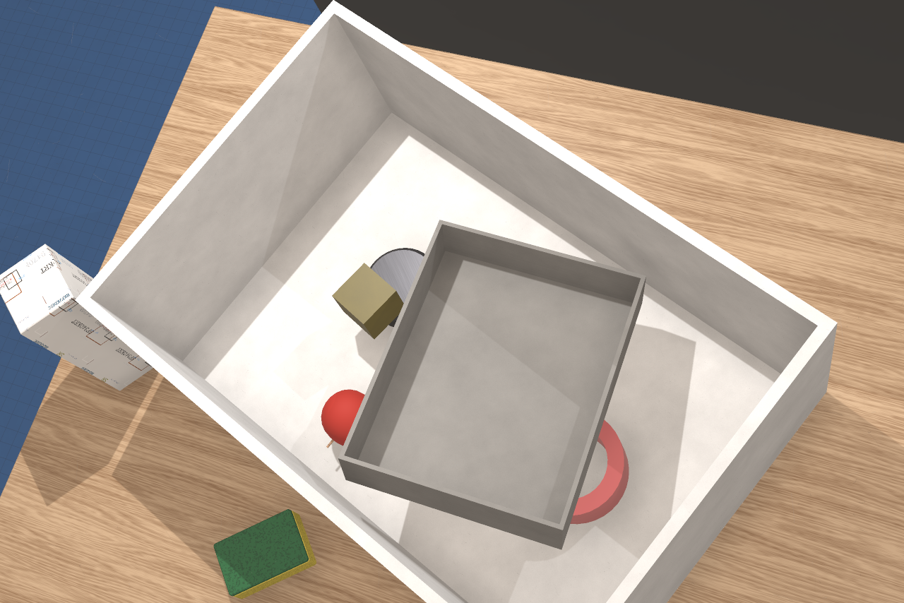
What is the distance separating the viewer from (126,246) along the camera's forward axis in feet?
4.150

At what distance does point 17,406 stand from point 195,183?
4.272ft

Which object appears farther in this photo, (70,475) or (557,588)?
(70,475)

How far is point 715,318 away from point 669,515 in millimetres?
202

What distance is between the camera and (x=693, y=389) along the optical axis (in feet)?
4.290

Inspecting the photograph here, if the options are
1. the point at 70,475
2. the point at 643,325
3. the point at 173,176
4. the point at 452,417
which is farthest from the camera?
the point at 173,176

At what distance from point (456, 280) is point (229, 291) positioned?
282 mm

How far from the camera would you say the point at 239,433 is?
1.170 metres

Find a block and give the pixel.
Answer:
(369, 301)

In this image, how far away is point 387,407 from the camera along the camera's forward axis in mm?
1266

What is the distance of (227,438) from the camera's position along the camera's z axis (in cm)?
141.2

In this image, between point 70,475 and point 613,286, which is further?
point 70,475

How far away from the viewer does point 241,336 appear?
4.745 ft

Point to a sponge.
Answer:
[264, 554]

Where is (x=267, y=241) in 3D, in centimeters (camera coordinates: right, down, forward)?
(-21.0, -6.9, 144.8)

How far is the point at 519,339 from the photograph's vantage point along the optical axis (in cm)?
129.4

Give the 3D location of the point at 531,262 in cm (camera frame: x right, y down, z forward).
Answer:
(8.2, -4.0, 130.9)

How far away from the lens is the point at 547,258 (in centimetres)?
129.1

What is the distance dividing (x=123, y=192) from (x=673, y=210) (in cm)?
144.9
